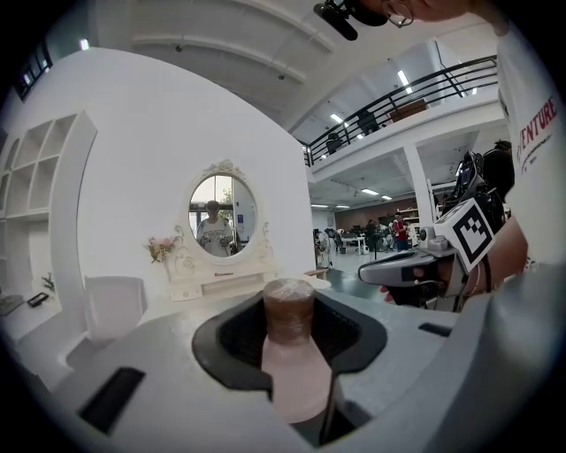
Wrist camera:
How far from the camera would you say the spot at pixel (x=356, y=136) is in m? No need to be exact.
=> 2.77
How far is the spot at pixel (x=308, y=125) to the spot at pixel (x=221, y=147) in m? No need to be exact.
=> 5.22
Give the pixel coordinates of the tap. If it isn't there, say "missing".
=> missing
